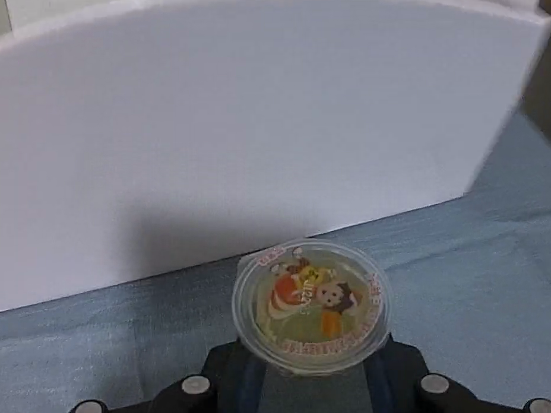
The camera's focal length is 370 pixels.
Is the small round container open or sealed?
Sealed
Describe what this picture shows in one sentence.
A small round container with a cartoon picture on its clear lid sits between the black jaws of a gripper on a cloth-covered surface, in front of a large plain white panel.
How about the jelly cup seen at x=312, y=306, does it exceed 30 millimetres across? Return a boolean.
True
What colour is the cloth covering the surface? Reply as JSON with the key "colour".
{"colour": "greyish blue"}
